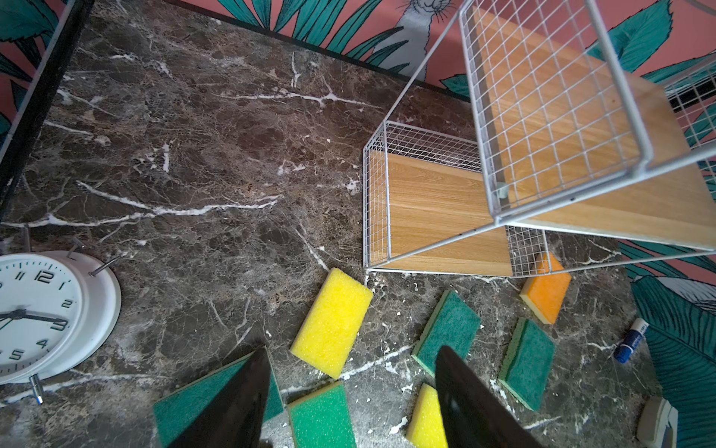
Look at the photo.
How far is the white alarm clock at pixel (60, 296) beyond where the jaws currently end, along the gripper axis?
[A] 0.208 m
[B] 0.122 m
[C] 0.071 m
[B] 0.122 m

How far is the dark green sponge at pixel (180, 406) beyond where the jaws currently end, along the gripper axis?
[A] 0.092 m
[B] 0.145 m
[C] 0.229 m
[A] 0.092 m

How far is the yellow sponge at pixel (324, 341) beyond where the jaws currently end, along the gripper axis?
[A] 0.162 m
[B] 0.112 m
[A] 0.162 m

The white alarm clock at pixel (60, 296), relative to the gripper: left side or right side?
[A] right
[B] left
[B] left

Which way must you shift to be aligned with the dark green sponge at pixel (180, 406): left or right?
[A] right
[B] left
[B] left

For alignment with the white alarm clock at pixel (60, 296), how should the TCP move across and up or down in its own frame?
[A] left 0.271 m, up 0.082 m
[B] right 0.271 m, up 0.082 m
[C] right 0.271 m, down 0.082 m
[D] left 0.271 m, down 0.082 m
[D] left 0.271 m, down 0.082 m

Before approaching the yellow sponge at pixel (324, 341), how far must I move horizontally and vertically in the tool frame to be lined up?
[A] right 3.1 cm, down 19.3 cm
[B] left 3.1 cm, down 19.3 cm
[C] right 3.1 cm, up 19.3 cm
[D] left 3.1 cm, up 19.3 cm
[B] left 3.1 cm, down 19.3 cm

